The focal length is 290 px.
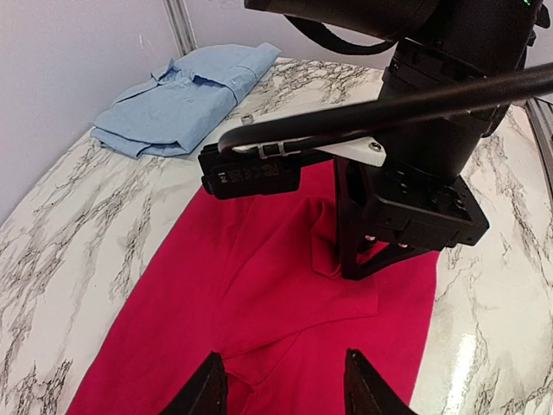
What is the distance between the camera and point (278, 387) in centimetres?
16.5

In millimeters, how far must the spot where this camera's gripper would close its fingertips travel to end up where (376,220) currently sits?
66

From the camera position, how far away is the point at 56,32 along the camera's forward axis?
32.2cm

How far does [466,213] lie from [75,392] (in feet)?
0.977

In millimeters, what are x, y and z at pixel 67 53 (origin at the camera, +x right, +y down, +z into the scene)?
(-371, -277, 358)

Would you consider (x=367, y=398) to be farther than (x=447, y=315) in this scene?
No

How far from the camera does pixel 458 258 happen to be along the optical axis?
214 millimetres

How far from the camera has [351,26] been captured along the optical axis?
0.288 feet

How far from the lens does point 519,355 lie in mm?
153

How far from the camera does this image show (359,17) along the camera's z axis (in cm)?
8.1

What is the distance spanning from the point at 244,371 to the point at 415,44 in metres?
0.203

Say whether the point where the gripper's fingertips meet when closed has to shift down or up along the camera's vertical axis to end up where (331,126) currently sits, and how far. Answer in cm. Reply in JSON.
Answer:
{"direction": "up", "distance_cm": 8.0}

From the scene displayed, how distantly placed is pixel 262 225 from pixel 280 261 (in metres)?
0.048

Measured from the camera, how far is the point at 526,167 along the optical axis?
0.264m

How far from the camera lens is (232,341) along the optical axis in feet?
0.594

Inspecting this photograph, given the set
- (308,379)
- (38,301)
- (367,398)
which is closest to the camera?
(367,398)

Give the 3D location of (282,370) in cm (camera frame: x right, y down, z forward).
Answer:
(0.1, 10.3, 17.2)

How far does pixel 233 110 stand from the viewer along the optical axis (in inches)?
15.50

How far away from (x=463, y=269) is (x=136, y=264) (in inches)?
11.51

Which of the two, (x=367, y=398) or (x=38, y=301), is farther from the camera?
(x=38, y=301)

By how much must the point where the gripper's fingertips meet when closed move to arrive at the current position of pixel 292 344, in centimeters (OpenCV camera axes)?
(0.6, 3.5, 9.1)

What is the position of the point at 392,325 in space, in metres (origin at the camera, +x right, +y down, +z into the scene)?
(0.078, 0.079, 0.186)

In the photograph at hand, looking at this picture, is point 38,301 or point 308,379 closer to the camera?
point 308,379

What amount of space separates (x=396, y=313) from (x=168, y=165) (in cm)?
29.4

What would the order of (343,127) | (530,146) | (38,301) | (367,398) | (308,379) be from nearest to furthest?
(367,398) → (343,127) → (308,379) → (38,301) → (530,146)

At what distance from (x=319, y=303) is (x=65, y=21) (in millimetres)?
571

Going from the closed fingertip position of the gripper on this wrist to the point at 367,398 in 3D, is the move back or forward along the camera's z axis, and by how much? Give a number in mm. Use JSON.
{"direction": "back", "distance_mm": 30}
